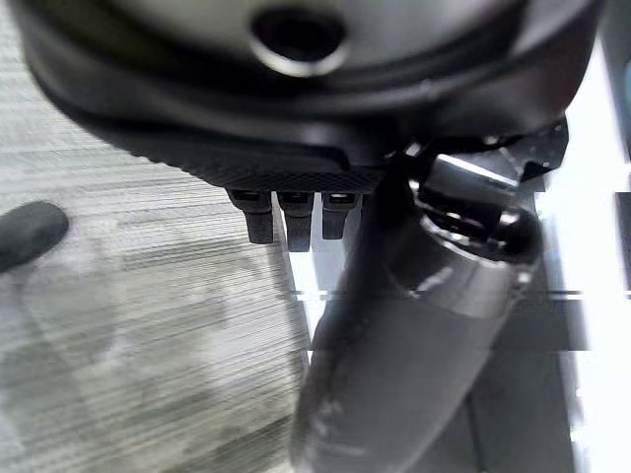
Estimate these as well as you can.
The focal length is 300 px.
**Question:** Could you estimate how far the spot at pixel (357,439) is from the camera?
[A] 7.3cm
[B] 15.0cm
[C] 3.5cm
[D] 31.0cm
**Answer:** A

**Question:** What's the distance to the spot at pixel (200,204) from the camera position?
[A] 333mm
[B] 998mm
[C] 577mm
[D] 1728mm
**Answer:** C

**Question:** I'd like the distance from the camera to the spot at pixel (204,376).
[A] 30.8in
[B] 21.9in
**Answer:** B

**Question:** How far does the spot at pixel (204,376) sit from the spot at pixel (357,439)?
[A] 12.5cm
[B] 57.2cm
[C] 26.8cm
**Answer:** B

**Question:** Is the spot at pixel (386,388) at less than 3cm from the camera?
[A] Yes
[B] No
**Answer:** B

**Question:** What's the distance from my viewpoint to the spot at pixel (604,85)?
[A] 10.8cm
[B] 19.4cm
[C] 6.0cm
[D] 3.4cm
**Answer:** B

